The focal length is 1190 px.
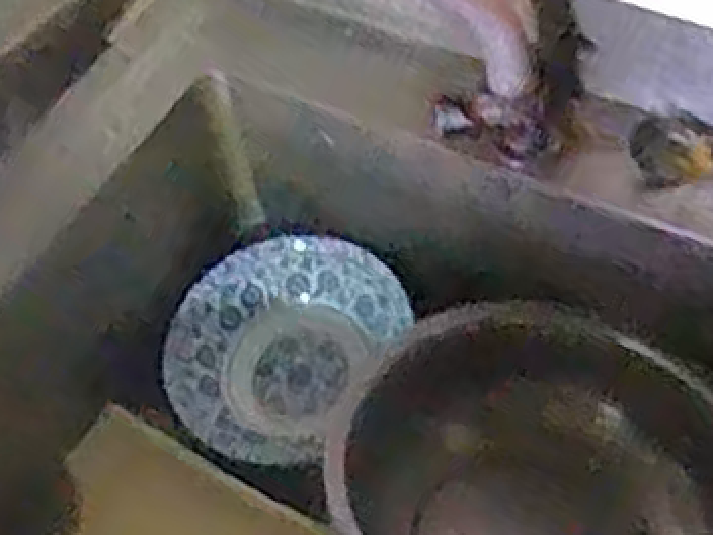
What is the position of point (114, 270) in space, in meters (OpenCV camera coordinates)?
(-0.180, 0.002, 0.896)

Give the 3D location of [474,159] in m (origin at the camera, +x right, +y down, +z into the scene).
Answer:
(0.080, -0.073, 0.800)

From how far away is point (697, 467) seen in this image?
775mm

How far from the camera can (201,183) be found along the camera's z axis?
3.029 feet

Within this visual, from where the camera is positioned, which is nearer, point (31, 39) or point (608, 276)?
point (608, 276)

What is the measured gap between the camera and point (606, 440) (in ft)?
2.632

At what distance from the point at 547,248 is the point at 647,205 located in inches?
2.92

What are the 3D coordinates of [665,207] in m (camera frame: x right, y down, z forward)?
(0.206, -0.040, 0.784)

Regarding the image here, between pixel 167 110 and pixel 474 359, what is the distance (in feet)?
0.936

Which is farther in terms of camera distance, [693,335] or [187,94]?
[187,94]

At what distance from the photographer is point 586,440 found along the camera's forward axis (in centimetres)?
80.6

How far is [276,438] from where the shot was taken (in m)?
0.922

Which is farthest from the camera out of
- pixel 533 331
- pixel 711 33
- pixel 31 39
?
pixel 31 39

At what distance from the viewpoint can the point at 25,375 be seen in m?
0.867

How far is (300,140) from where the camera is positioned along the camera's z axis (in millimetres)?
923

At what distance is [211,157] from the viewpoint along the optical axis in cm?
91.9

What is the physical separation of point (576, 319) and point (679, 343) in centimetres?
7.3

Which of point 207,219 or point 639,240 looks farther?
point 207,219

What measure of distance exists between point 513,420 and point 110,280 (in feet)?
1.041

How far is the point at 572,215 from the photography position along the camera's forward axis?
80.4cm

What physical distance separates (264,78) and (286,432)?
273mm

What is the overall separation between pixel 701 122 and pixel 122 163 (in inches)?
15.92

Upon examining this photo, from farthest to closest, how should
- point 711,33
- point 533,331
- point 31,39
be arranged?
point 31,39 > point 533,331 > point 711,33
